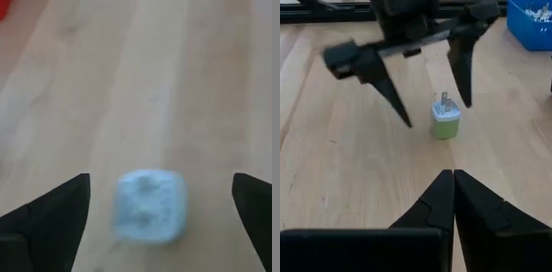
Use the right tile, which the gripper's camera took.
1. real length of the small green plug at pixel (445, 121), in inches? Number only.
2.1
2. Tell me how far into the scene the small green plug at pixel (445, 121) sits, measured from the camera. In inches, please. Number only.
10.7
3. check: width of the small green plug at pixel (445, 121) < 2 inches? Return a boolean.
True
